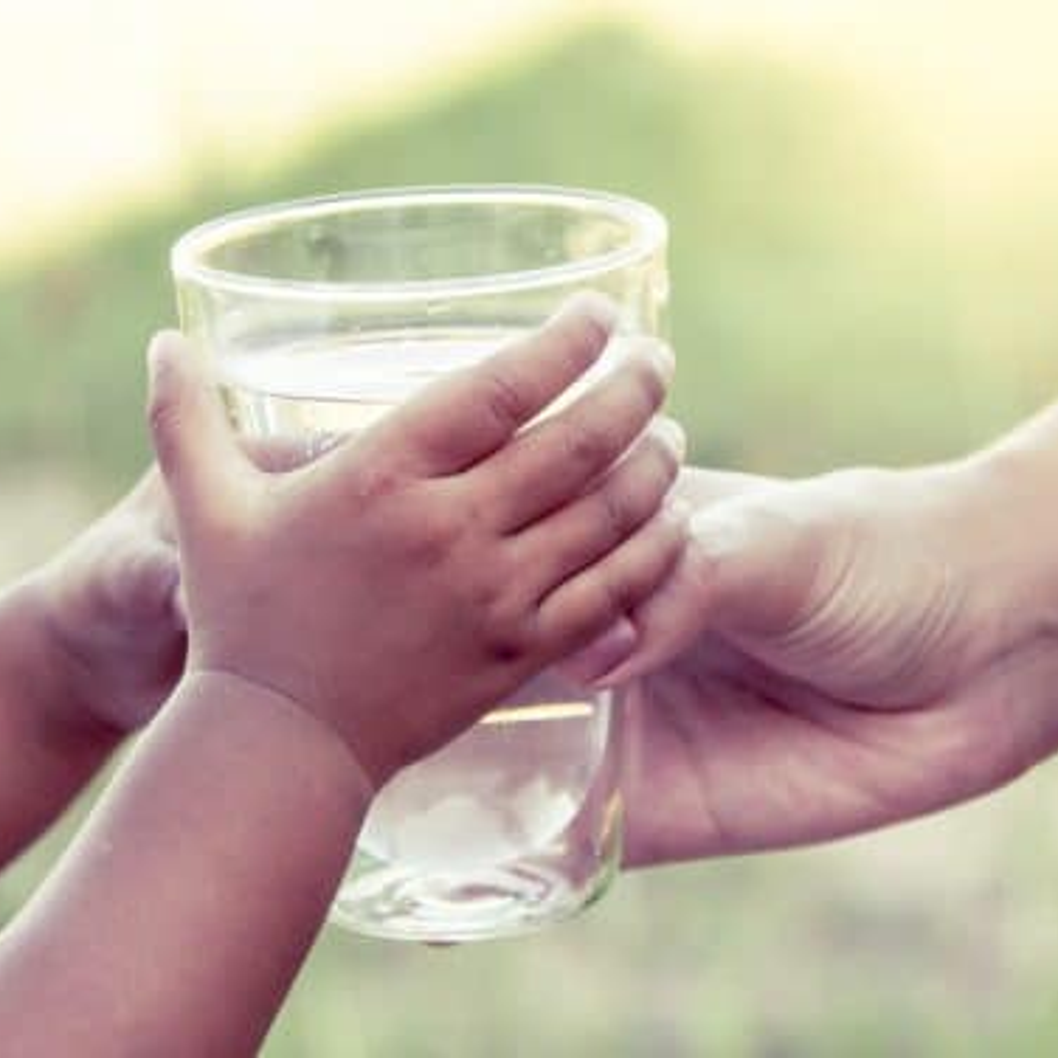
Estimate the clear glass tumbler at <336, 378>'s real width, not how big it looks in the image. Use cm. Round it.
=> 7
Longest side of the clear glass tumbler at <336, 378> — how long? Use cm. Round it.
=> 13
